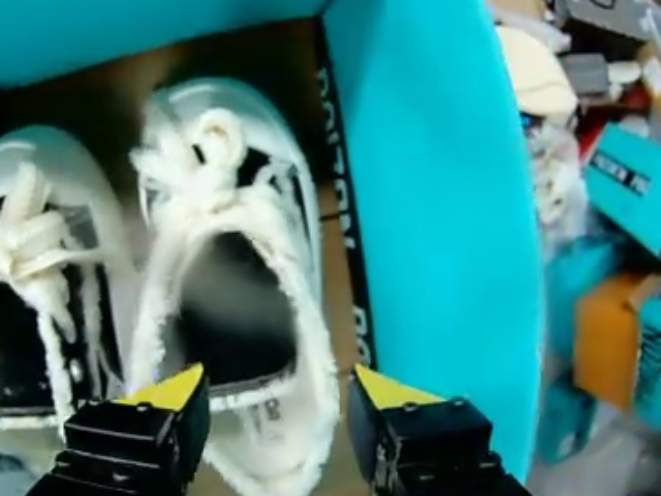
Is the surface at <182, 226> or is the surface at <562, 224> the farther one from the camera? Answer: The surface at <562, 224>.
The surface at <86, 282>: more than 10 centimeters from the lens or not? Answer: Yes.
Any idea how far the surface at <131, 8> is from the surface at <78, 291>? [centimetres] Round it. Answer: Approximately 15 centimeters.
The surface at <345, 251> and the surface at <78, 291>: which one is nearer to the camera? Answer: The surface at <78, 291>.
What depth would a depth sensor at the camera report for the surface at <467, 15>? [centimetres] Round it. Answer: Approximately 11 centimeters.
